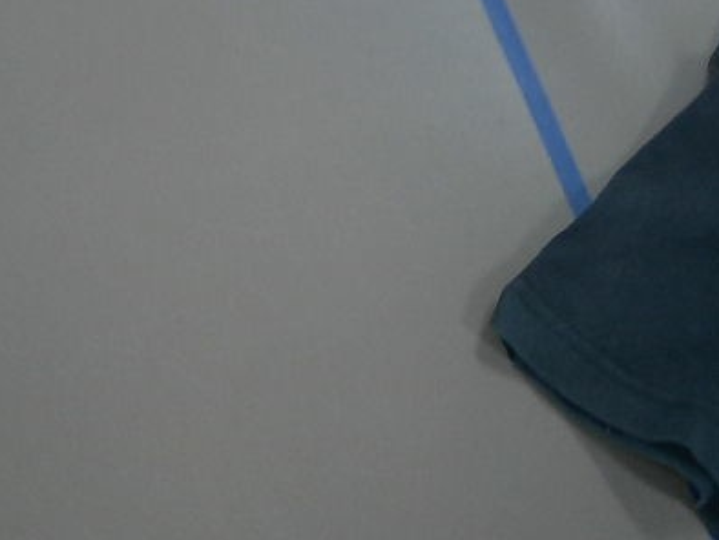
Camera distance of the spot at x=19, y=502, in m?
approximately 0.304 meters
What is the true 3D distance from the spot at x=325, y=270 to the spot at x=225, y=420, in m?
approximately 0.069 meters
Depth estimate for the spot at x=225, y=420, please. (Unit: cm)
approximately 31.9 centimeters
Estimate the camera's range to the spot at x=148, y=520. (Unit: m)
approximately 0.308 meters
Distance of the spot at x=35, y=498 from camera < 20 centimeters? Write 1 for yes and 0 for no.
0
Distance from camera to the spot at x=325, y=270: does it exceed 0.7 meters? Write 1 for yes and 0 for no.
0
